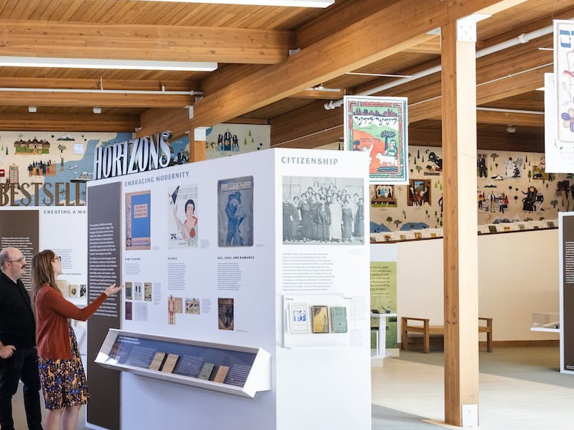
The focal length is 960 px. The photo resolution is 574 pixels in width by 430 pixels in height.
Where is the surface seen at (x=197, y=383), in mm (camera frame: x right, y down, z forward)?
(-613, 1156, 6611)

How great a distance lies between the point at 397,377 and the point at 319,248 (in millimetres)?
6302

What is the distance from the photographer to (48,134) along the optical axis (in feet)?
56.9

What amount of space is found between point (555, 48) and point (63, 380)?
4.47 m

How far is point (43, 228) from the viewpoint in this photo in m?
12.5

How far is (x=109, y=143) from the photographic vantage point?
17490mm

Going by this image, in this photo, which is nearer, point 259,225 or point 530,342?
point 259,225

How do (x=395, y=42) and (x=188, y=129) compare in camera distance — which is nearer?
(x=395, y=42)

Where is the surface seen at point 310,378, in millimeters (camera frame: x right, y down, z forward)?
(154, 1068, 6271)

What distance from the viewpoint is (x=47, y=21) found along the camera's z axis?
1105cm

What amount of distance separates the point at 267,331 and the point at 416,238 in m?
11.1

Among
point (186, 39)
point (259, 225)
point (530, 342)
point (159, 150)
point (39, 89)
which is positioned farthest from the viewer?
point (530, 342)

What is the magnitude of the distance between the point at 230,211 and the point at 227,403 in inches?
52.1

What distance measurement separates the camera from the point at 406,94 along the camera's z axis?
14.6m

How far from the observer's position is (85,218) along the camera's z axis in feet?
41.5

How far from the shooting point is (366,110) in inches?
422

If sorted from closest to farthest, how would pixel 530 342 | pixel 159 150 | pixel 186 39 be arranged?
pixel 159 150
pixel 186 39
pixel 530 342

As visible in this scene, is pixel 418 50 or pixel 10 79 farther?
pixel 10 79

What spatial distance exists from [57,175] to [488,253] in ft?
25.7

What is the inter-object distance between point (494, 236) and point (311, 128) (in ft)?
12.5

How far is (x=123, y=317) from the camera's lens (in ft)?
26.3

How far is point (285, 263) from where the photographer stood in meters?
6.27

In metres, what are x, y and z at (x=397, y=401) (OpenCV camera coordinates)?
(1.15, 1.95, 10.02)
